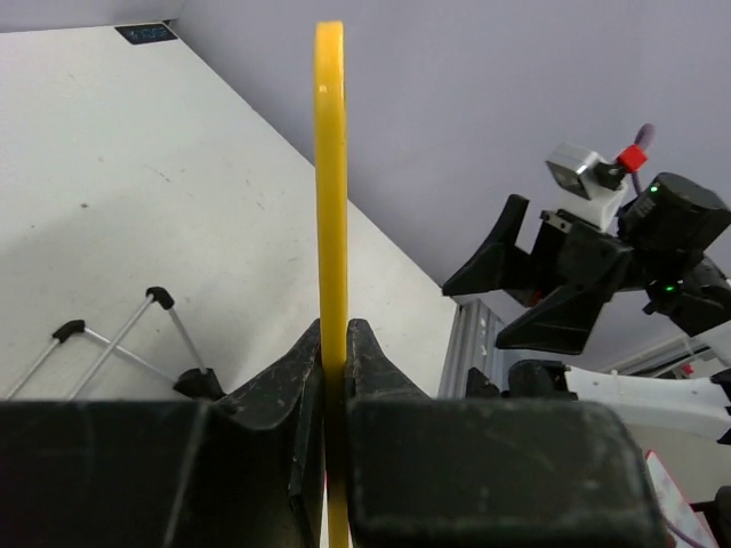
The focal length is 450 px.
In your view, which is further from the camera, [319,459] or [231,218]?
[231,218]

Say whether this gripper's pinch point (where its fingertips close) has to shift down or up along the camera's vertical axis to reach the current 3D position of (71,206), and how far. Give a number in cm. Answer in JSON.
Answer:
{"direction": "up", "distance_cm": 8.9}

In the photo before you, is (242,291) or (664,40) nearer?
(242,291)

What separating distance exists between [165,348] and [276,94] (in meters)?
0.536

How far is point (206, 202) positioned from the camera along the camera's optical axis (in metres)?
0.565

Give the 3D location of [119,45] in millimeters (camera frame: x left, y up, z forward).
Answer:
(334, 329, 624)

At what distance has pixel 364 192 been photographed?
0.835 metres

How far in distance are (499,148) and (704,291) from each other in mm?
394

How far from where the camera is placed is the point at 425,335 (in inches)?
28.49

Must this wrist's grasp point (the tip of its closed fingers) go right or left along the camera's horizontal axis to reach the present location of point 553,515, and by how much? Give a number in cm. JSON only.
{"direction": "right", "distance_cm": 1.8}

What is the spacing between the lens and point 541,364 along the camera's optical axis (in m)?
0.604

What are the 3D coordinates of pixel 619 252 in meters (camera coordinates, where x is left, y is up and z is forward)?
(-0.203, 0.020, 0.344)

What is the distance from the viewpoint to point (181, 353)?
0.431 metres

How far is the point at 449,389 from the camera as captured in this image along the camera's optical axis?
685mm

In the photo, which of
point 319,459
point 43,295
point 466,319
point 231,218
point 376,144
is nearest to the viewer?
point 319,459

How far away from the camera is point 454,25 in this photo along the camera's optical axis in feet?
2.171

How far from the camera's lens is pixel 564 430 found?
0.103ft

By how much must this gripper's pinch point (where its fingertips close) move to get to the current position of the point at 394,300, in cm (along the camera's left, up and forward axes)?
(-6.6, -1.9, 56.9)

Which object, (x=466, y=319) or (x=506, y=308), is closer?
(x=466, y=319)

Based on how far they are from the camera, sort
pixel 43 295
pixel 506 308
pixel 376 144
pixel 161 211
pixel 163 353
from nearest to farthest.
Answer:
pixel 43 295 < pixel 163 353 < pixel 161 211 < pixel 376 144 < pixel 506 308

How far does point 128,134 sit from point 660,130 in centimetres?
73.6

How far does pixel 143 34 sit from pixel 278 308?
1.587 ft

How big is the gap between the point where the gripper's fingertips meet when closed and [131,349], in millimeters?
323

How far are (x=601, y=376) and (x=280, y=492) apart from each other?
637 mm

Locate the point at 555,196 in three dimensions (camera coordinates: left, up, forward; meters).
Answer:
(-0.333, 0.137, 0.748)

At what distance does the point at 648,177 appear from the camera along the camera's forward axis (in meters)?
0.684

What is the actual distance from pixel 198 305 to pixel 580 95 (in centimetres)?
61.3
